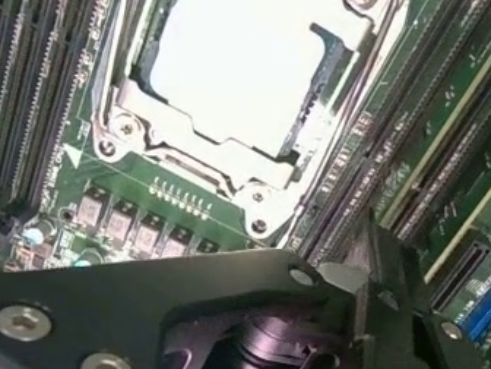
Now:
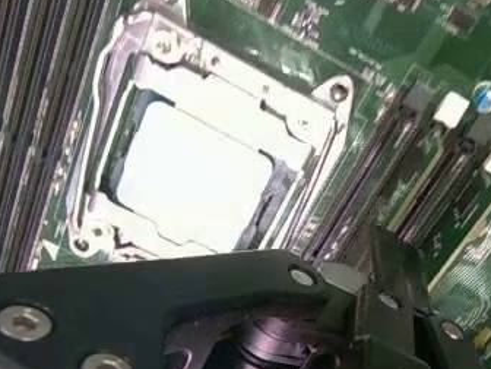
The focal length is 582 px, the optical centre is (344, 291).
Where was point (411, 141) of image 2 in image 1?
[482, 13]
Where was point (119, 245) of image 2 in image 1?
[149, 146]
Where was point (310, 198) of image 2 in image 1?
[364, 87]
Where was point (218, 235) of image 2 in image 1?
[261, 132]
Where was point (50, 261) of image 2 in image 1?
[71, 169]
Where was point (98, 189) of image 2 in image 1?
[129, 77]
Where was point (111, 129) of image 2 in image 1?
[145, 6]
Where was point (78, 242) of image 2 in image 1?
[103, 145]
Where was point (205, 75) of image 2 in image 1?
out of view
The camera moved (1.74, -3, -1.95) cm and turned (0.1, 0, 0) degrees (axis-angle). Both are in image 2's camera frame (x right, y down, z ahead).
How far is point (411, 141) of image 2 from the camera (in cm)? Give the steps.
In image 1: (482, 13)
Lens distortion: small
Corrected for the turn = (482, 13) rotated by (-0.1, 0, 0) degrees = (482, 14)
Disparity in y = 14 - 141 = -127 px
Pixels from centre = 14 - 291 = -277 px
Depth = (focal length * move down - pixels from centre * move ahead) / disparity = (582 * (-3) - (-277) * (-1.95)) / (-127) = (-1746 - 540.15) / (-127) = -2286.15 / (-127) = 18.0 cm
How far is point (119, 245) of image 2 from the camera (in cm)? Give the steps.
In image 1: (149, 146)
Lens distortion: small
Corrected for the turn = (149, 146) rotated by (-0.1, 0, 0) degrees = (149, 147)
Disparity in y = 147 - 245 = -98 px
Pixels from centre = 147 - 291 = -144 px
Depth = (focal length * move down - pixels from centre * move ahead) / disparity = (582 * (-3) - (-144) * (-1.95)) / (-98) = (-1746 - 280.8) / (-98) = -2026.8 / (-98) = 20.7 cm
